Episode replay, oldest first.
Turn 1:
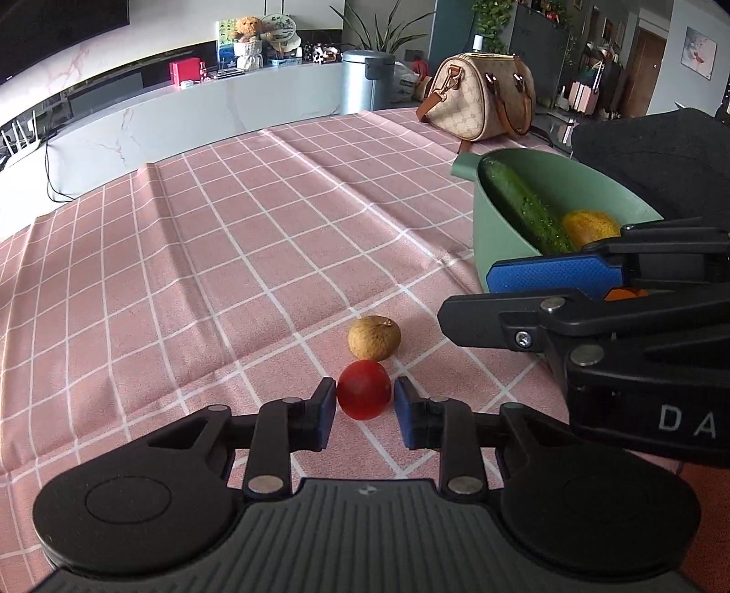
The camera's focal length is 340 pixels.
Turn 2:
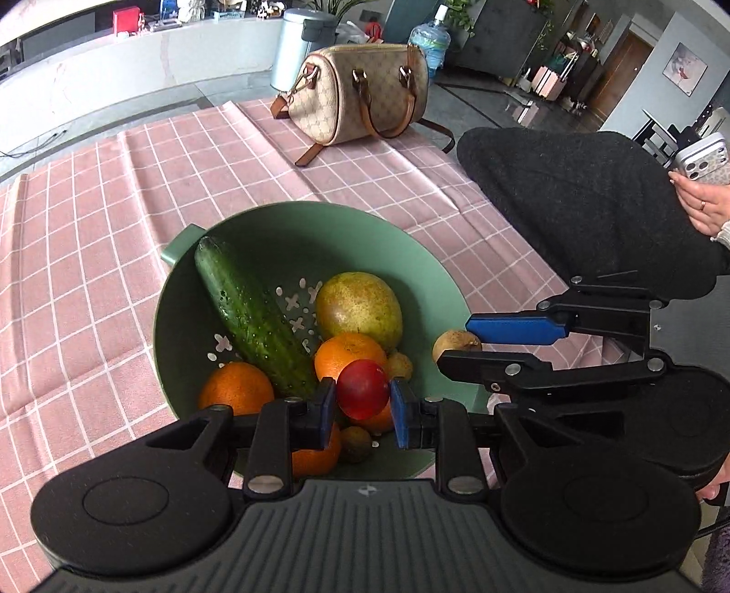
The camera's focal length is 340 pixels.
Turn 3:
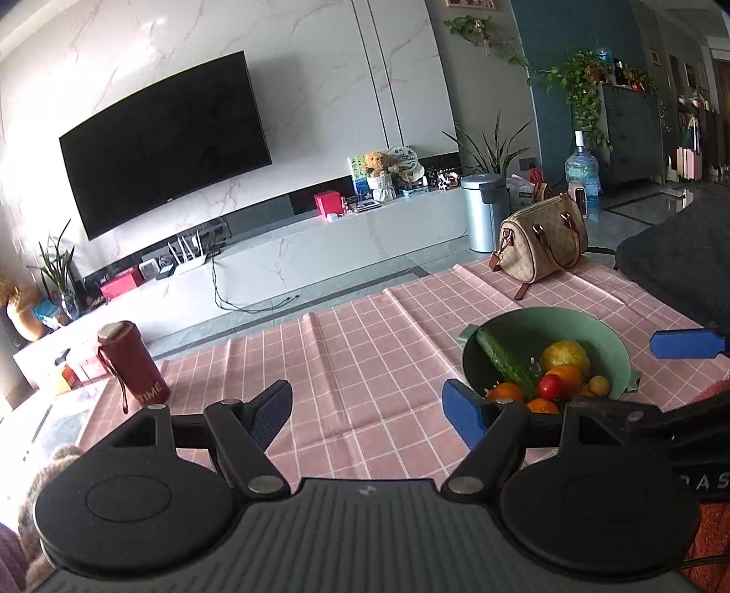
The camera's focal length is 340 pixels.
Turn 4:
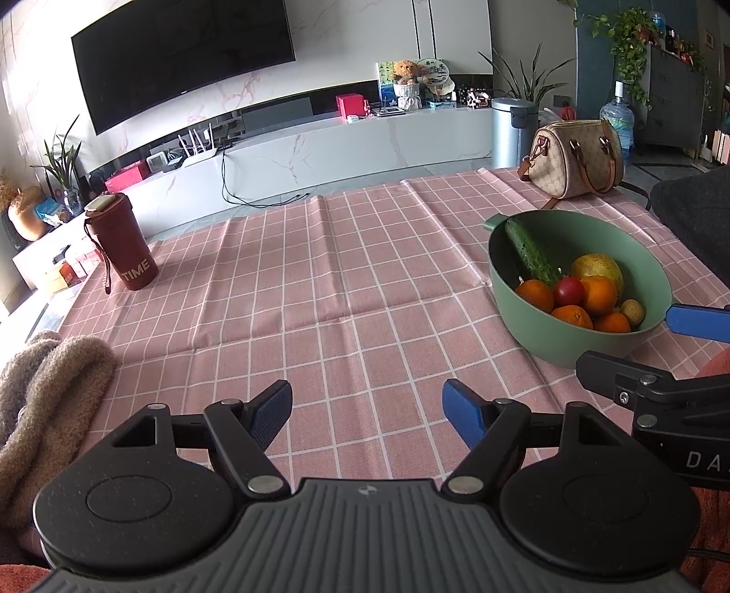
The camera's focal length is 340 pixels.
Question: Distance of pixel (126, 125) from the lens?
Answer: approximately 138 centimeters

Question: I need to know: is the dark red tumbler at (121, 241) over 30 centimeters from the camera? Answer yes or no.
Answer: yes

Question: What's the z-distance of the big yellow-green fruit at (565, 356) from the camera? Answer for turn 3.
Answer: approximately 34 centimeters

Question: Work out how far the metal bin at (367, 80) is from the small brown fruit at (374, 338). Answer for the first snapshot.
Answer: approximately 148 centimeters

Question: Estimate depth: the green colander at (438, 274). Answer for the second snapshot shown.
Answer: approximately 24 centimeters

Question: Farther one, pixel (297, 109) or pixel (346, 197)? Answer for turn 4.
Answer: pixel (297, 109)

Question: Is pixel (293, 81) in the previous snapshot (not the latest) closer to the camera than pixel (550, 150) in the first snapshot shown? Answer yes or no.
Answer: no

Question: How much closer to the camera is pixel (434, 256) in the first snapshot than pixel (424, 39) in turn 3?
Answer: 139 centimeters

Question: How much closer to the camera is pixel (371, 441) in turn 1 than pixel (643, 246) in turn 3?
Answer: 32 centimeters

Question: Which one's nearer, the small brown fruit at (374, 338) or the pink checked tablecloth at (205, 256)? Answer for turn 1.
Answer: the small brown fruit

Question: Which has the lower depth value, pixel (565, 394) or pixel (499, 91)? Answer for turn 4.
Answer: pixel (565, 394)

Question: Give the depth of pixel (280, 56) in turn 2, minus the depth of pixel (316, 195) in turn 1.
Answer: 87 centimeters

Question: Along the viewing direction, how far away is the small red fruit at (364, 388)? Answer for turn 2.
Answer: approximately 14 centimeters

